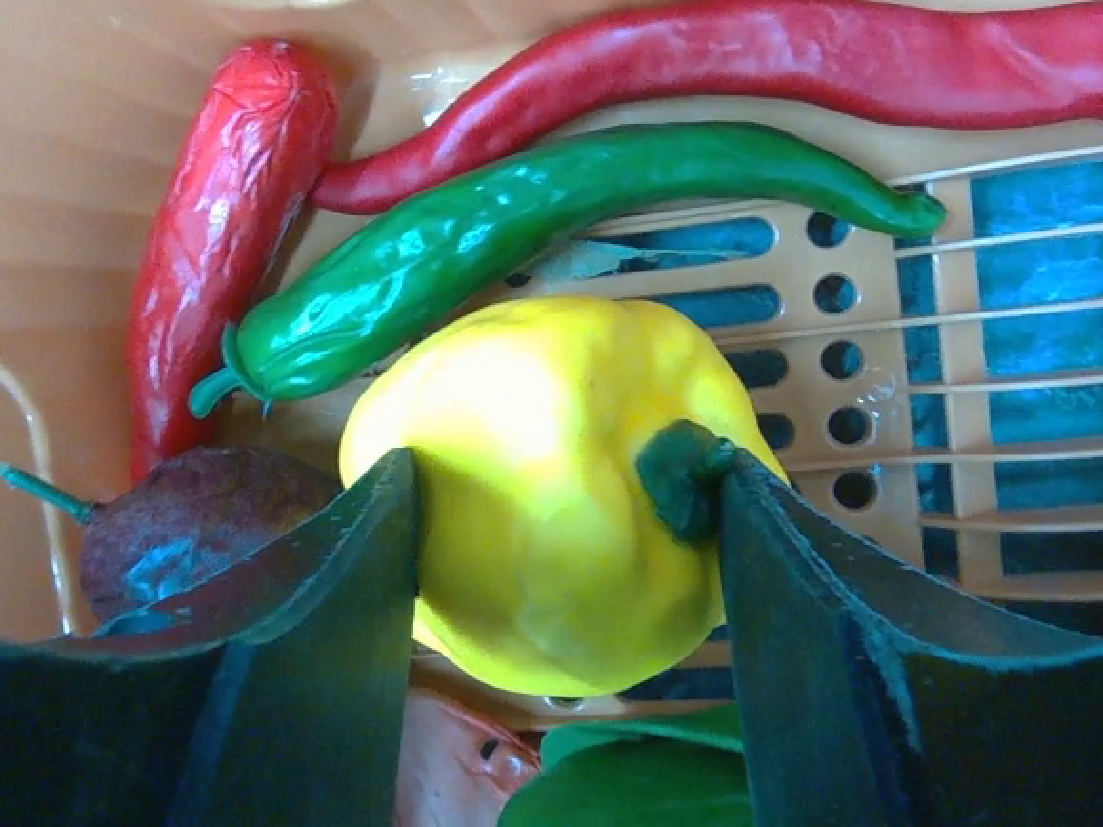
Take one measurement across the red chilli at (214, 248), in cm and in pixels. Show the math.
Real span: about 10.5 cm
Endpoints: (130, 450), (300, 46)
Span in pixels = sqrt((300 - 130)^2 + (450 - 46)^2) = 438 px
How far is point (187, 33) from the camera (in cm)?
16.7
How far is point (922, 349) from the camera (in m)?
0.192
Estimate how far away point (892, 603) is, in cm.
8.0
